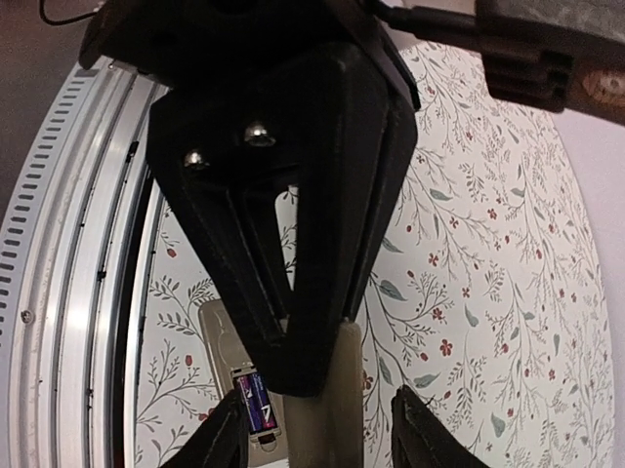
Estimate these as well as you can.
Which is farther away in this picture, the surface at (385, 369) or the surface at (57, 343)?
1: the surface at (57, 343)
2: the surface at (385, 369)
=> 2: the surface at (385, 369)
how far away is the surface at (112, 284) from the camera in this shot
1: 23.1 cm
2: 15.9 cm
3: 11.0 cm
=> 1: 23.1 cm
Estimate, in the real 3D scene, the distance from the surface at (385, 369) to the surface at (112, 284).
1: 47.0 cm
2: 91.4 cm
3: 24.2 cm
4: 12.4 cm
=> 3: 24.2 cm
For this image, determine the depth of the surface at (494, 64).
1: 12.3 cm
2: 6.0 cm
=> 2: 6.0 cm
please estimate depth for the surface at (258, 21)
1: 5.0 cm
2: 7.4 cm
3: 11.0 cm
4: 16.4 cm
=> 1: 5.0 cm
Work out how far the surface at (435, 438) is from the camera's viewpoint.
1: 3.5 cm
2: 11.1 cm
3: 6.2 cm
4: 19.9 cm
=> 3: 6.2 cm
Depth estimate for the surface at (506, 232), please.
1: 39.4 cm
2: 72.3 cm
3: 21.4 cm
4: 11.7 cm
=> 1: 39.4 cm
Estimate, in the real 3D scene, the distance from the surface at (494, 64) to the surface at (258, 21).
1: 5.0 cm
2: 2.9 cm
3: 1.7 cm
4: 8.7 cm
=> 1: 5.0 cm
